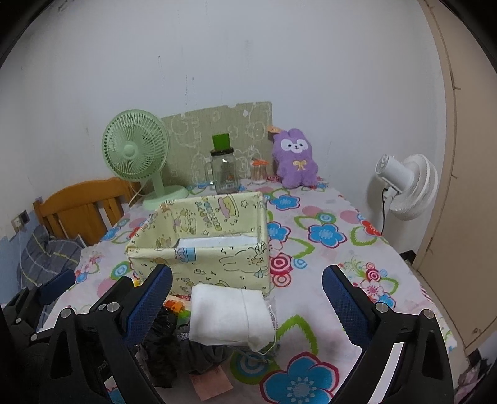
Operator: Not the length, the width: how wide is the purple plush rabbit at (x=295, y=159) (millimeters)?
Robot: 130 millimeters
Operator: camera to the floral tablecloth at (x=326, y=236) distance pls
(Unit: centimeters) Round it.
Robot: 36 centimeters
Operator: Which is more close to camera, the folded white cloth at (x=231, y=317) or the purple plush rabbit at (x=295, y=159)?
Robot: The folded white cloth
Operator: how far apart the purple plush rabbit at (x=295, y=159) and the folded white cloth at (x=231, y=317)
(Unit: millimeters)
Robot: 506 millimeters
